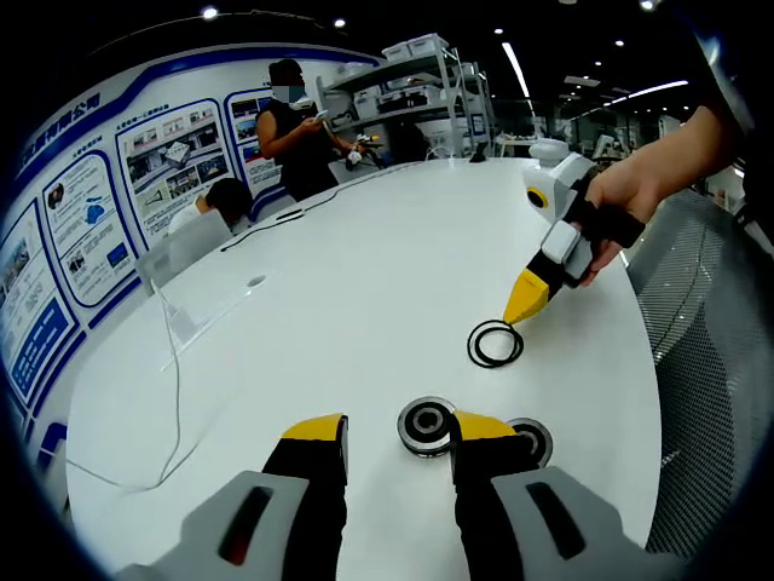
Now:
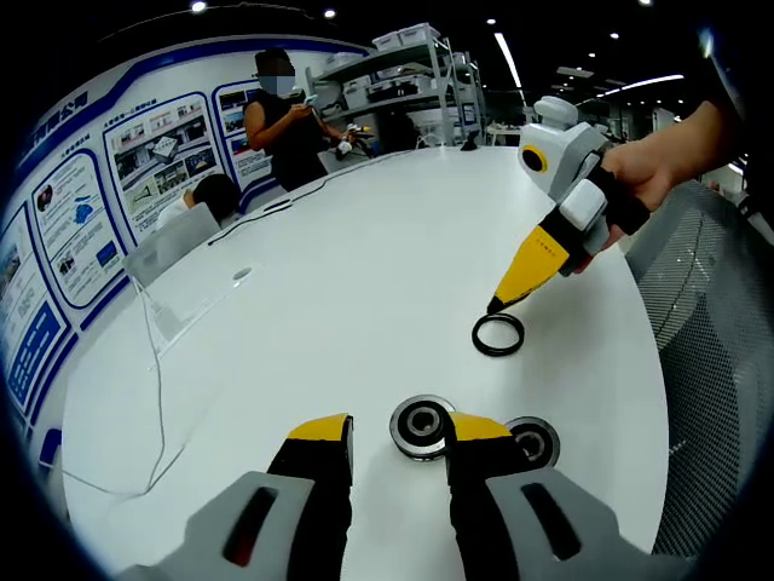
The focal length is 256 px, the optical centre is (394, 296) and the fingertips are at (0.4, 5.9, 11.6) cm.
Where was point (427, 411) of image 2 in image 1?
[431, 411]
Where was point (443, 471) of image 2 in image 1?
[448, 469]
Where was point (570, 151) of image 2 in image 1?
[558, 186]
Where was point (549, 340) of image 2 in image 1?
[548, 350]
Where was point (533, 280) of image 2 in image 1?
[525, 306]
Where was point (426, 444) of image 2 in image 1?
[430, 441]
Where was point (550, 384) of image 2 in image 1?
[548, 390]
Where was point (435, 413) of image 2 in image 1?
[439, 413]
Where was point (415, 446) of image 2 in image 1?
[420, 442]
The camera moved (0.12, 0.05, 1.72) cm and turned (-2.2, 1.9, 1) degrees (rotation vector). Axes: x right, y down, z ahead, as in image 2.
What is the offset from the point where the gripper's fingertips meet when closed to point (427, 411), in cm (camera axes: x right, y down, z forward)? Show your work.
In image 1: (431, 411)
Lens distortion: too large to triangulate
Estimated depth ≈ 14.5 cm
Right of the camera ≈ 2.0 cm
Down from the camera ≈ 7.0 cm
Offset = (right, down, depth) - fingertips = (2.0, 7.0, 14.5) - (0.4, 5.9, 11.6) = (1.6, 1.1, 2.9) cm
Would the fingertips close on that exact spot? no
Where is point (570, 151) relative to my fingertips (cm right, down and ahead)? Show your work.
In image 1: (558, 186)
Lens distortion: too large to triangulate
Estimated depth ≈ 13.9 cm
Right of the camera ≈ 13.5 cm
Down from the camera ≈ -11.2 cm
Offset = (right, down, depth) - fingertips = (13.5, -11.2, 13.9) - (0.4, 5.9, 11.6) = (13.1, -17.1, 2.3) cm
Would the fingertips close on that exact spot? no
